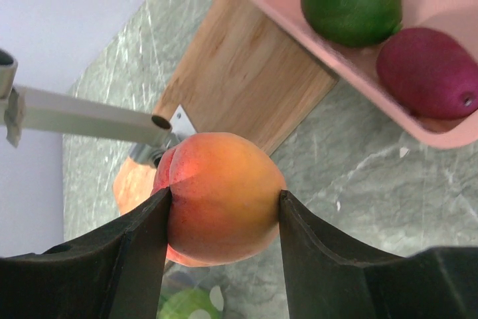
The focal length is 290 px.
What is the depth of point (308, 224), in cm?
9.4
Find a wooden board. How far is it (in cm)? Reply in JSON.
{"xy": [248, 86], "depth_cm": 34.0}
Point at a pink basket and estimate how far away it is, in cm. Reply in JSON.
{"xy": [477, 20], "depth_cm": 20.5}
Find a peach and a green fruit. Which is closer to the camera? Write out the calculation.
Peach: at (222, 177), depth ≈ 12.8 cm
Green fruit: at (355, 23), depth ≈ 21.8 cm
Depths: 12.8 < 21.8
Closer to the camera: peach
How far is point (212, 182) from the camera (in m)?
0.127
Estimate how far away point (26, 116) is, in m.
0.255
